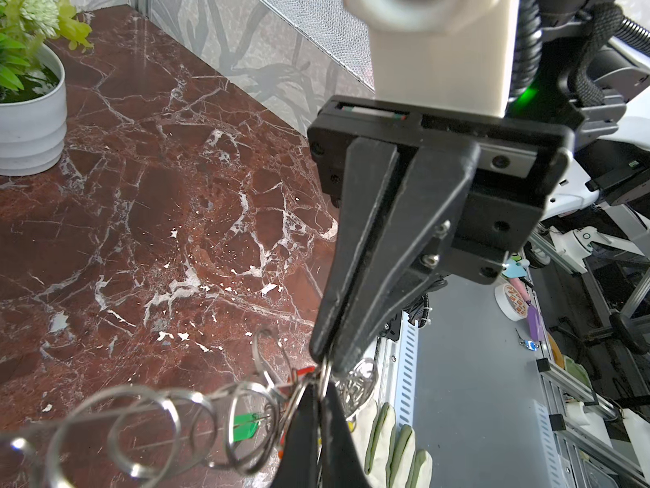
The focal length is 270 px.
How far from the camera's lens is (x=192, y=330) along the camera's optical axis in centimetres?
35.0

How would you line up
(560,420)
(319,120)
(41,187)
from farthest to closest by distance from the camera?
(560,420) > (41,187) > (319,120)

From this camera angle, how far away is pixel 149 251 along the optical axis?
0.37 metres

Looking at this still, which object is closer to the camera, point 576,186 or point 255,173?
point 576,186

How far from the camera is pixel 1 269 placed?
0.941 ft

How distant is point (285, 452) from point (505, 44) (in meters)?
0.12

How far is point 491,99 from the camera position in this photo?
0.10 m

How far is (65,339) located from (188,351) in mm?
122

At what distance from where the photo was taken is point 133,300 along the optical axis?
33.3cm

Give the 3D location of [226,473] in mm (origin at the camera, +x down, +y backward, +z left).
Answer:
(235, -299, 108)

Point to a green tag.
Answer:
[247,425]

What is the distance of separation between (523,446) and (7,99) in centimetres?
90.4

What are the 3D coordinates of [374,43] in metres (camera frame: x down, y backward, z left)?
(-0.072, -0.105, -0.019)

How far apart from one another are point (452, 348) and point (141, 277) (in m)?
0.57

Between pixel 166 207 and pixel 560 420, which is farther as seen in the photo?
pixel 560 420

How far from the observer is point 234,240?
1.452ft

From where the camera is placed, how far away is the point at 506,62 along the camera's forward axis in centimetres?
9.1

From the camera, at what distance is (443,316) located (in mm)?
606
